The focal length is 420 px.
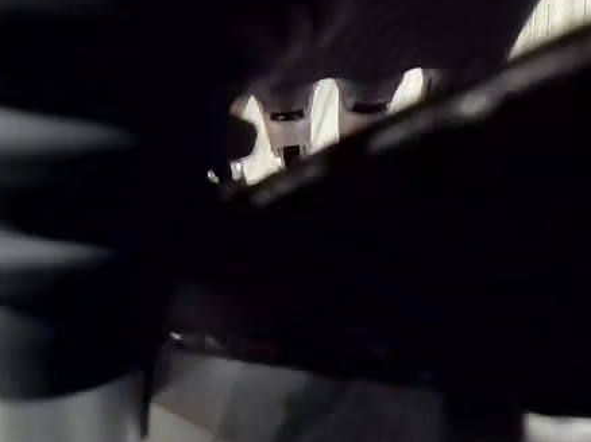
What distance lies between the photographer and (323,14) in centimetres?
7.6

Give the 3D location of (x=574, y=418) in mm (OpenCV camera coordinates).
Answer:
(61, 43, 91)

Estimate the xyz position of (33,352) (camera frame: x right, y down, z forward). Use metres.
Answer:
(-0.038, 0.019, 0.061)

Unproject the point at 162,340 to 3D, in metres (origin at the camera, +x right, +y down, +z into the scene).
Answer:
(-0.022, 0.020, 0.070)

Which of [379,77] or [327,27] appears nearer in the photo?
[327,27]

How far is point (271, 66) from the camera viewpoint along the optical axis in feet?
0.227

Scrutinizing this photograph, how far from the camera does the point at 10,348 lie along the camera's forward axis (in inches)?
2.35

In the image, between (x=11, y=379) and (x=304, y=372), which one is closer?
(x=11, y=379)

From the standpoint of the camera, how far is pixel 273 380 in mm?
130

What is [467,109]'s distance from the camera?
76 mm

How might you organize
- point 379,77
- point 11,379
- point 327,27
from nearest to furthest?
point 11,379, point 327,27, point 379,77

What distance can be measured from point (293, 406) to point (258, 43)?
99 millimetres

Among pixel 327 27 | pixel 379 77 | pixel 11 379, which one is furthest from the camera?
pixel 379 77

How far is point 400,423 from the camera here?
0.104m

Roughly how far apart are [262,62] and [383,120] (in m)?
0.031

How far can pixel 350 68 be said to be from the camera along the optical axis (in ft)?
0.323

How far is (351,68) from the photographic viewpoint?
99 millimetres

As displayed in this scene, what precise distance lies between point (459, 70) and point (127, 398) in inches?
3.61

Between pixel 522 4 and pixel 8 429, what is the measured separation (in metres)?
0.117

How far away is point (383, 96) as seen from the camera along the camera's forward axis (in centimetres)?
11.6

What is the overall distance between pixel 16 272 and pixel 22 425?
0.95 inches
